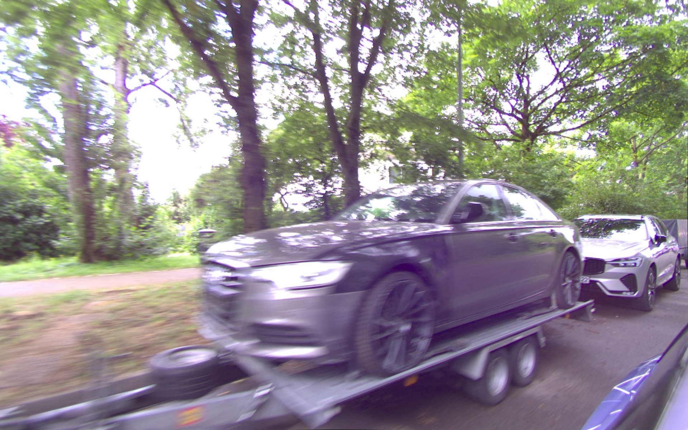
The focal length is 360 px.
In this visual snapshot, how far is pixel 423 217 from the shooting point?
3.01 m

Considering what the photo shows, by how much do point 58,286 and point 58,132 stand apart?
217 inches

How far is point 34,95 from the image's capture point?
5.89m

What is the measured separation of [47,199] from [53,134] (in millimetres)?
1853

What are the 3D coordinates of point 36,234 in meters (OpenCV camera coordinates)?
(-14.54, 1.08, 17.07)

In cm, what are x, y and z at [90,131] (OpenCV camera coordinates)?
(-722, -222, 1031)

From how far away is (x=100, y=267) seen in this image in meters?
9.40

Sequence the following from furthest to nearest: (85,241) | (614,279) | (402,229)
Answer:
1. (85,241)
2. (614,279)
3. (402,229)

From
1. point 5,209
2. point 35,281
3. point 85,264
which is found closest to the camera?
point 35,281

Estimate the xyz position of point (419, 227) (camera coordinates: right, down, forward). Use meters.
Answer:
(0.58, 0.11, 2.58)

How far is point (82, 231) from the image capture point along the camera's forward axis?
10.2 meters

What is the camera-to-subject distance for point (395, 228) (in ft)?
8.27

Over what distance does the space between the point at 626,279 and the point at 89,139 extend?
1324cm

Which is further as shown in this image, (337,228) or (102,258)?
(102,258)

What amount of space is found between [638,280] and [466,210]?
4.92 meters

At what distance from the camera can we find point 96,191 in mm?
10183

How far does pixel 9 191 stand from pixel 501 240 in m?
21.5

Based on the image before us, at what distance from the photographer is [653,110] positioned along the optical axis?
1308 cm

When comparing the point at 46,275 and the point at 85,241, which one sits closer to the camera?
the point at 46,275

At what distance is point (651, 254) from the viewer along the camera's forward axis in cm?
593

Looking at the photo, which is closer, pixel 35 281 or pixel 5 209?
pixel 35 281

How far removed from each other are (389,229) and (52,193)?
1177 cm

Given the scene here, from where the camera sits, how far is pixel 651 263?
20.8 ft
